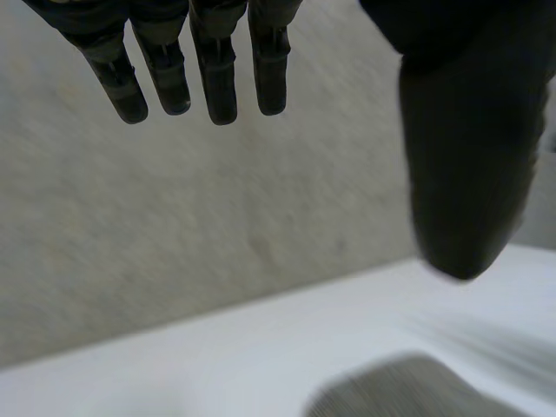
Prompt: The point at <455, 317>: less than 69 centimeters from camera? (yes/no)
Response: Yes.

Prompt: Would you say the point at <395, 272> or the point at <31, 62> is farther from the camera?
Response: Probably the point at <395, 272>.

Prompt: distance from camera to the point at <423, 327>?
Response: Maybe 50.6 centimeters.

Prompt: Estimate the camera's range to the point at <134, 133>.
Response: About 55.9 centimeters.

